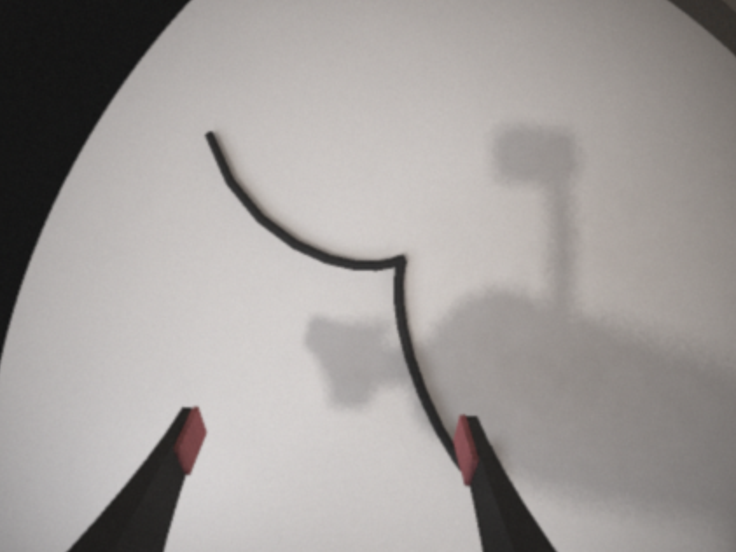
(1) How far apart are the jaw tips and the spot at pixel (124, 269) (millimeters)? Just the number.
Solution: 161
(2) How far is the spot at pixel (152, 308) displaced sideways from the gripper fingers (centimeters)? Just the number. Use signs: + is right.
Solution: -10.7
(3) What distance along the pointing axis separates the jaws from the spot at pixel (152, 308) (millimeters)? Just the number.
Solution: 84
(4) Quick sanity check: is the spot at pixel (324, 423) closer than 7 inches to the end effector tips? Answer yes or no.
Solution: yes
